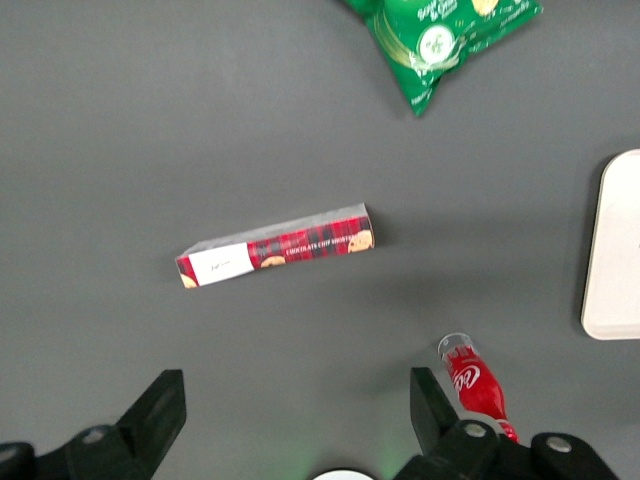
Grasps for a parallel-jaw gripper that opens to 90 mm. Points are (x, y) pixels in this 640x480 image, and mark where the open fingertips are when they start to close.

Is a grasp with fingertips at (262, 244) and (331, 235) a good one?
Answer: No

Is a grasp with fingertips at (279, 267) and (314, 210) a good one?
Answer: Yes

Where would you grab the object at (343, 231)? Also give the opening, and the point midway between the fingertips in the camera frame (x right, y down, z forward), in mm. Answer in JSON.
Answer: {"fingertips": [[267, 219], [278, 269]], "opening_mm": 65, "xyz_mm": [-61, 0, 476]}

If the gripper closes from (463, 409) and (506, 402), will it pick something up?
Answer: No

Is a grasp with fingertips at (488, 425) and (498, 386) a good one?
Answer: Yes

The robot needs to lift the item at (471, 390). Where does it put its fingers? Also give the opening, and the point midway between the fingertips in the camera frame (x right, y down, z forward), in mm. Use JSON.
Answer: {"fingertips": [[497, 423], [506, 389]], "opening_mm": 48, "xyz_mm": [207, 187, 446]}

